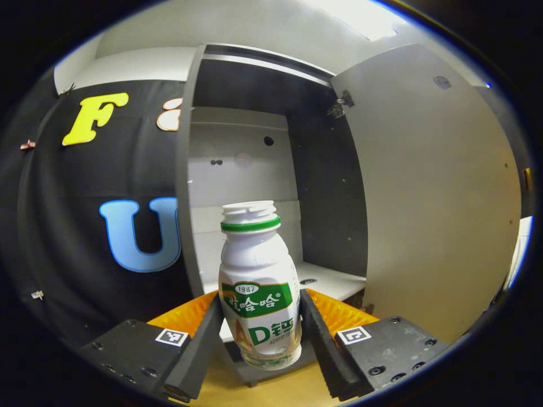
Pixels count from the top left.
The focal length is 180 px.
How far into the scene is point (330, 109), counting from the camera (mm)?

433

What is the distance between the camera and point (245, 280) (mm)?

94

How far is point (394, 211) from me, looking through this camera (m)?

0.311

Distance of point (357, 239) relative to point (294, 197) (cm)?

27.5

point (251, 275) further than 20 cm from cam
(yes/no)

no

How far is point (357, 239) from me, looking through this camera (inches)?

16.1

